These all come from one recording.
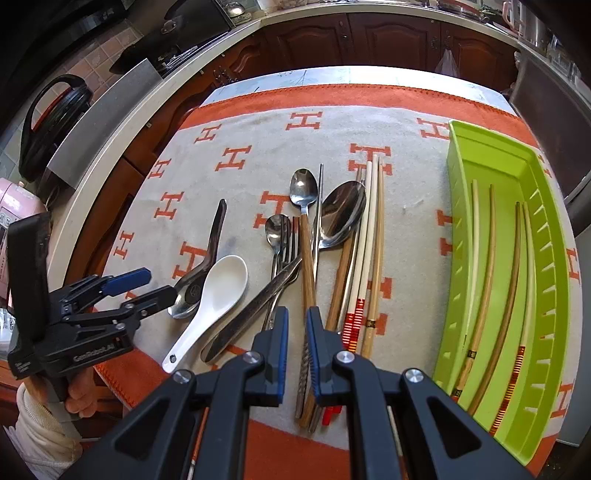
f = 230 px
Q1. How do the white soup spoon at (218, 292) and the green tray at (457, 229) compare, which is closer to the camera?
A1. the green tray

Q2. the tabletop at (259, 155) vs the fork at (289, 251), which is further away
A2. the tabletop

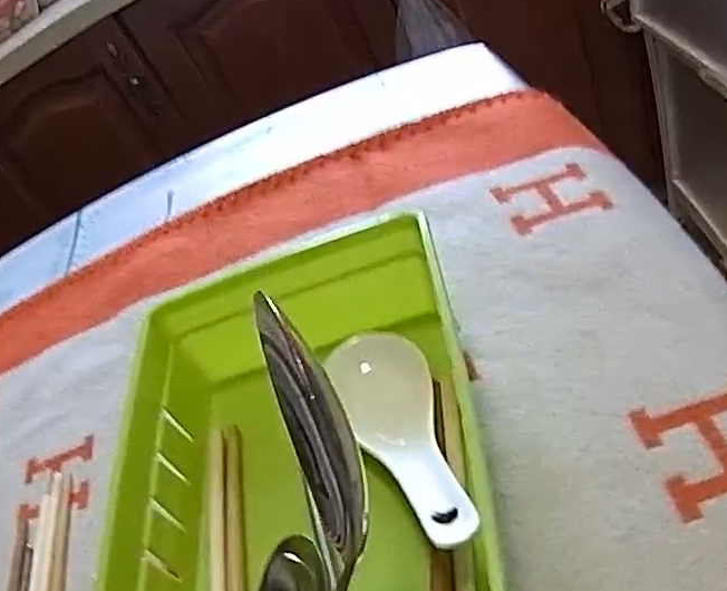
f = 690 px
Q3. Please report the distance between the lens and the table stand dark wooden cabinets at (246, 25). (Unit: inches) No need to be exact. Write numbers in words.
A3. thirty-eight inches

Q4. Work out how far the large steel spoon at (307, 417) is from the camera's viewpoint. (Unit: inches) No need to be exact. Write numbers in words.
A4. five inches

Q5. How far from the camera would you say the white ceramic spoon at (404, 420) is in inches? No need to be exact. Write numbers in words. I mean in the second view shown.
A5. nine inches

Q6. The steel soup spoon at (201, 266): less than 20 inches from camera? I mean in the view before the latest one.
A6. yep

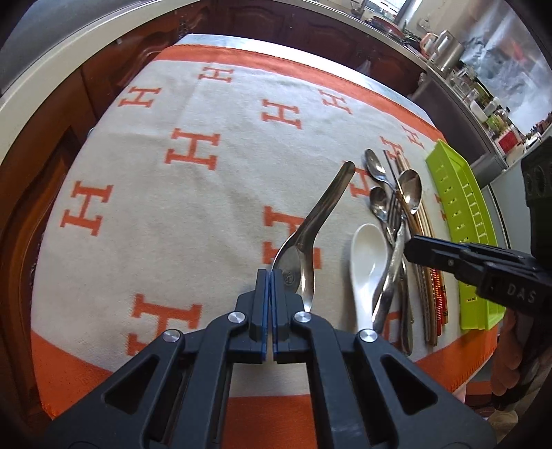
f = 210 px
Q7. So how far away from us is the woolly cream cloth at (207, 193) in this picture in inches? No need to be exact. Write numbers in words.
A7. six inches

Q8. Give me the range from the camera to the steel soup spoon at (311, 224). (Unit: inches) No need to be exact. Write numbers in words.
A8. six inches

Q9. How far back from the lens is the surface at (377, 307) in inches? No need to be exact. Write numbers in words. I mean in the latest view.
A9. six inches

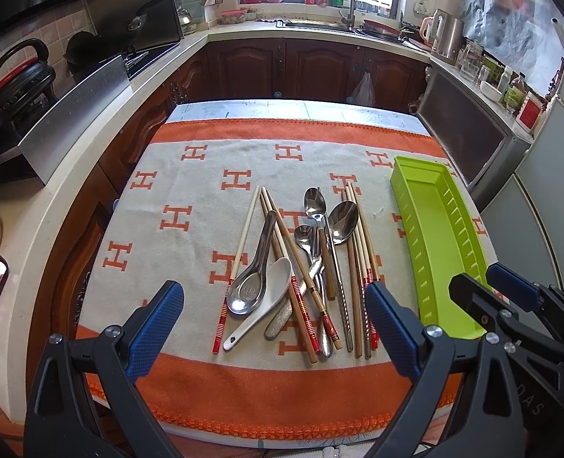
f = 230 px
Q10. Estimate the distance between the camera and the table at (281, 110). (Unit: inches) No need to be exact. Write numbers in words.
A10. nineteen inches

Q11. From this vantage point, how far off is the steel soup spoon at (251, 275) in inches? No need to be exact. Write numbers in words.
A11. eleven inches

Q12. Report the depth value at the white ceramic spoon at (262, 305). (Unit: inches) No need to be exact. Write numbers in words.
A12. ten inches

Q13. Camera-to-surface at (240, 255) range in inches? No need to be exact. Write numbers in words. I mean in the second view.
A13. fourteen inches

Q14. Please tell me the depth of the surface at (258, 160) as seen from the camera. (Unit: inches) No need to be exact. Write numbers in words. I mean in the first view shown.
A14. ten inches

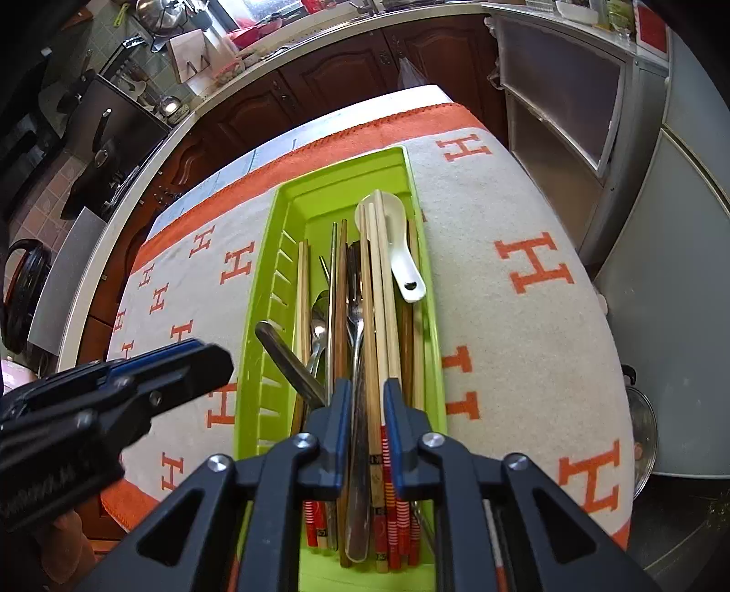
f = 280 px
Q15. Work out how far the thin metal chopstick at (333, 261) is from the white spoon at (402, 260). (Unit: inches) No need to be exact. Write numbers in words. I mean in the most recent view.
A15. two inches

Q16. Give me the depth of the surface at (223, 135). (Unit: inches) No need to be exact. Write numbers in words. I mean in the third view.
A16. seven inches

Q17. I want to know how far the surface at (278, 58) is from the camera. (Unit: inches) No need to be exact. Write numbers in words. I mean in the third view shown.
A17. twelve inches

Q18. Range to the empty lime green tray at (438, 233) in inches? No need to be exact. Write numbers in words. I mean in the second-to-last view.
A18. twelve inches

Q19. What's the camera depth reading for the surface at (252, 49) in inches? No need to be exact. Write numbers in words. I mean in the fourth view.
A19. thirty-one inches

